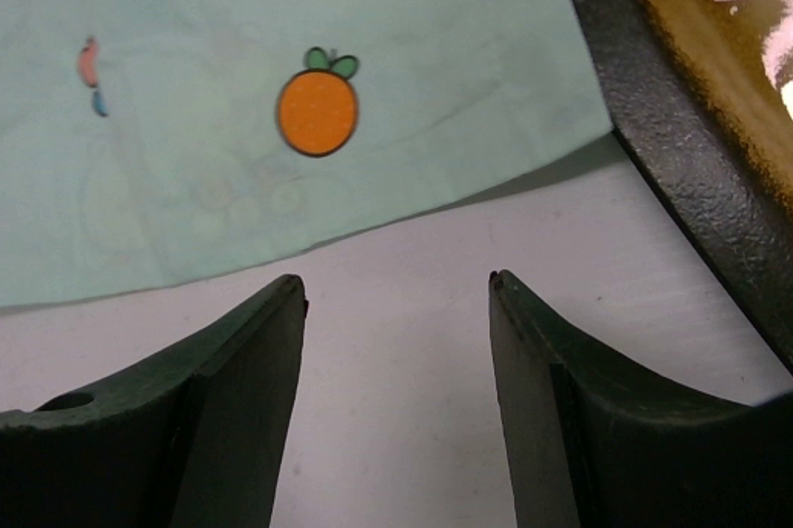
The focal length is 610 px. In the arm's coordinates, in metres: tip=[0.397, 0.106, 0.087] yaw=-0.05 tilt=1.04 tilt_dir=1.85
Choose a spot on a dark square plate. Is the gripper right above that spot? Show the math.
Dark square plate: pixel (781, 277)
Where the gripper would land: (489, 279)
Offset right in the picture ~ 0.083 m
Offset up in the picture ~ 0.002 m
Picture right, in the arm's axes = (cos(yaw), sin(yaw)) = (cos(-0.05), sin(-0.05)) = (0.999, -0.050)
Picture up, in the arm's axes = (-sin(yaw), cos(yaw)) = (0.050, 0.999)
Move = offset right * picture right + offset up * picture up = 0.083 * (0.999, -0.050) + 0.002 * (0.050, 0.999) = (0.083, -0.002) m
Goal = tip + move = (0.397, 0.106) + (0.083, -0.002) = (0.480, 0.104) m
Distance to move = sqrt(0.083**2 + (-0.002)**2) = 0.083 m
Lined up (within 0.02 m)? 0.083 >= 0.02, so no
